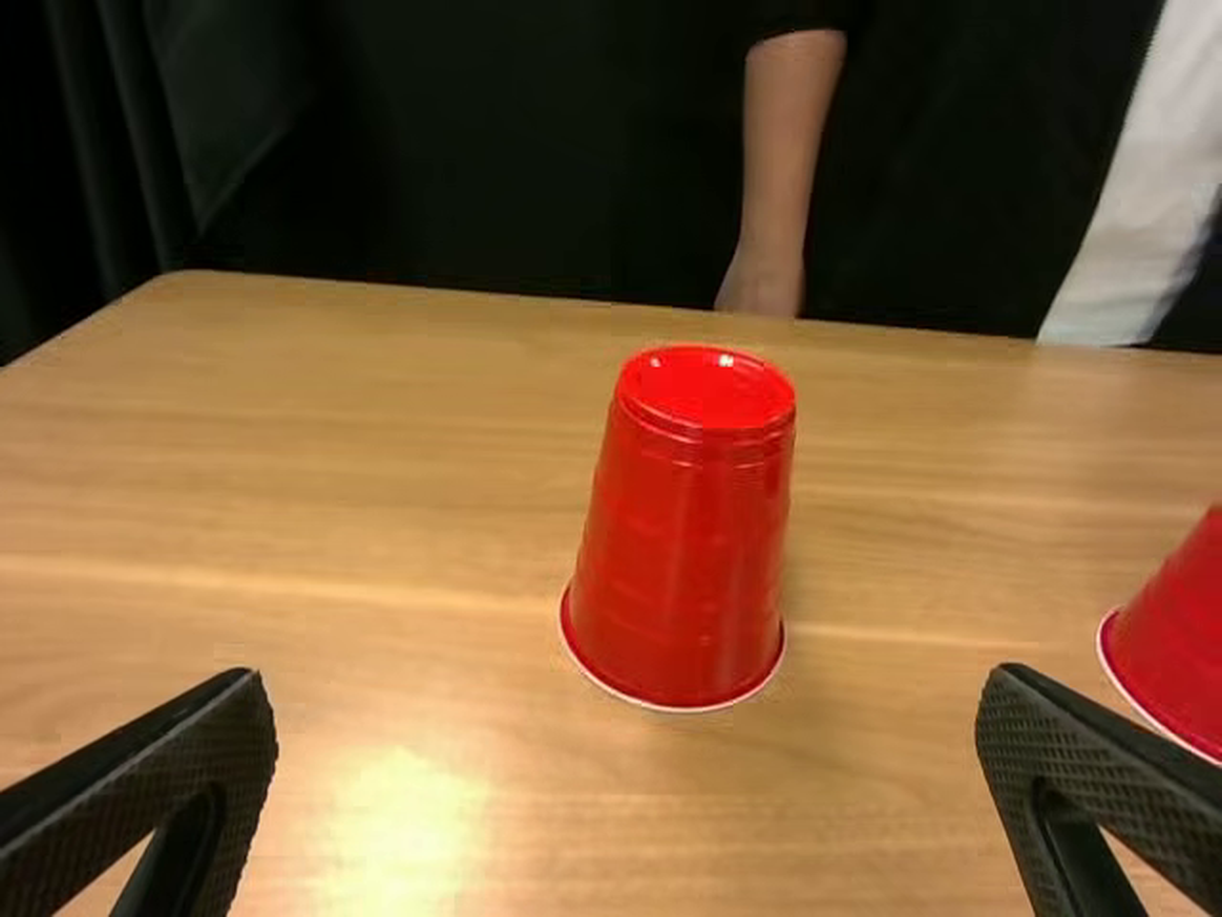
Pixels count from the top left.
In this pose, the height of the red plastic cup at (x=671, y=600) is 11.3 centimeters.
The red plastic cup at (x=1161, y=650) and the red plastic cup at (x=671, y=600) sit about 19.7 centimeters from each other.
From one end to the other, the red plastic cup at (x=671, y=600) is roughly 13.4 centimeters.
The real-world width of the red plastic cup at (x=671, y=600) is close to 7.0 centimeters.
